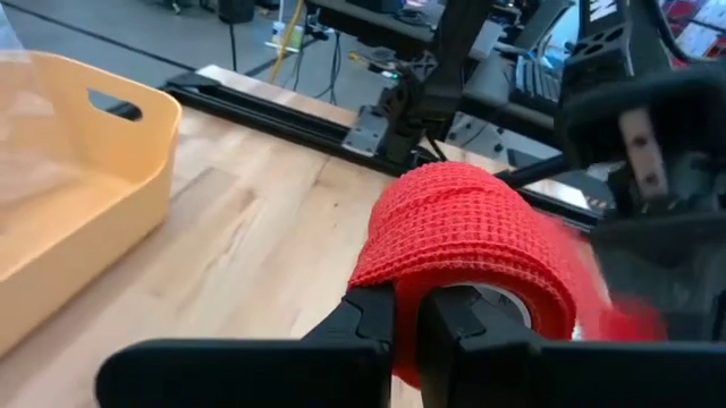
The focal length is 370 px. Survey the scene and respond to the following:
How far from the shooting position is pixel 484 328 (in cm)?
6.2

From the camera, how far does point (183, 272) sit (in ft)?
1.131

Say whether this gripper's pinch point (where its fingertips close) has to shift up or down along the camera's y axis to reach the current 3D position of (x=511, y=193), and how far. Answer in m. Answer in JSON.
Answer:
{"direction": "up", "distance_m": 0.023}

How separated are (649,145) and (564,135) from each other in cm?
3.5

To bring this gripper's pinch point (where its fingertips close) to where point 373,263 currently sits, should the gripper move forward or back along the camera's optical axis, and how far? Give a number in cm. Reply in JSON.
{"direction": "back", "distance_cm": 2.4}

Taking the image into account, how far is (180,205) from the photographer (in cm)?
41.2

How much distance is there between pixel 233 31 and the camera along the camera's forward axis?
11.582 feet

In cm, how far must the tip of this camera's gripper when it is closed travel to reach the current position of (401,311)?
2.7

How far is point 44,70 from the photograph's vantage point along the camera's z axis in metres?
0.348

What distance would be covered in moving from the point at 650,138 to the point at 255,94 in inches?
24.86

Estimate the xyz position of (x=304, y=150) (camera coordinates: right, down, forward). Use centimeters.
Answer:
(-9.5, -8.9, 57.2)

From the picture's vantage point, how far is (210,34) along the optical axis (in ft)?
11.142

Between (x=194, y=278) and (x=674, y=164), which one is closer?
(x=674, y=164)

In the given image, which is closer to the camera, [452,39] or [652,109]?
[652,109]

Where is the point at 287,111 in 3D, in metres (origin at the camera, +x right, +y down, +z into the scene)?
(-0.133, -0.163, 0.623)

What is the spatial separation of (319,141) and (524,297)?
1.708 ft

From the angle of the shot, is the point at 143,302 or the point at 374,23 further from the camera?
the point at 374,23

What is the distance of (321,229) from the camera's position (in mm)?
442

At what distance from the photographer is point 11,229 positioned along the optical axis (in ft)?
1.073

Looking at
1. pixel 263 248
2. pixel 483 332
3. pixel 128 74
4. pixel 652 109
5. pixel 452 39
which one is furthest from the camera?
pixel 128 74

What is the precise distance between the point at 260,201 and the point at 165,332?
19.3 cm

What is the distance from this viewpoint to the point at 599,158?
0.180 m

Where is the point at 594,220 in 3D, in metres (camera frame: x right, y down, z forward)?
(0.378, 0.021, 0.603)

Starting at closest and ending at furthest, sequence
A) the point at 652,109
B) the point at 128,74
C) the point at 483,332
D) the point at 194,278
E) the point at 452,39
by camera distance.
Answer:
the point at 483,332
the point at 652,109
the point at 194,278
the point at 452,39
the point at 128,74

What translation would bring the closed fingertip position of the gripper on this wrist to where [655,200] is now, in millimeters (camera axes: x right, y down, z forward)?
(123, -23, 57)

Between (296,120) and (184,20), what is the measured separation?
3.717 m
